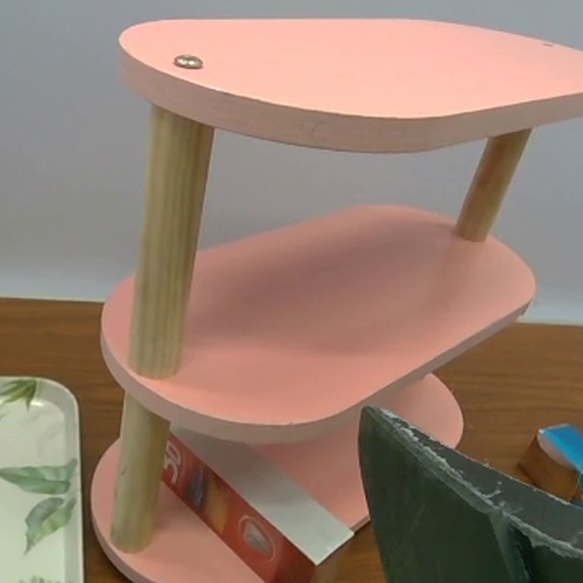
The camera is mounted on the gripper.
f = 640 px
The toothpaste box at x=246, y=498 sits 308mm from the gripper's fingertips.
